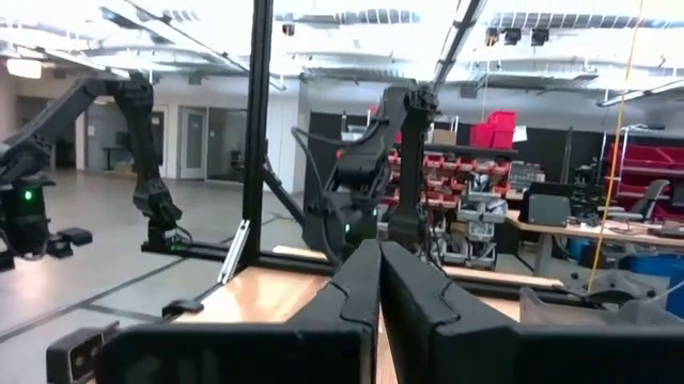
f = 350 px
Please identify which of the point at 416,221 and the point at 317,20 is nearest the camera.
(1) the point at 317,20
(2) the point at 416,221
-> (2)
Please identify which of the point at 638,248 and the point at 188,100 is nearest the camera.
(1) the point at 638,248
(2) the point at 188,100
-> (1)
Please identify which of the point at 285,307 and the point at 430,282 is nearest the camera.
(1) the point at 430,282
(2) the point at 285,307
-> (1)
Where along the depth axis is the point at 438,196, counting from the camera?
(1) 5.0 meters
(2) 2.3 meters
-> (2)
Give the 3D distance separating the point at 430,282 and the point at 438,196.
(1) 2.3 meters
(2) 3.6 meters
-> (1)
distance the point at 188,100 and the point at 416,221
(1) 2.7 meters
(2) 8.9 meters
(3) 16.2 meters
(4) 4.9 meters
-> (4)
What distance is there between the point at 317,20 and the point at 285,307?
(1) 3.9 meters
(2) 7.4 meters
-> (1)
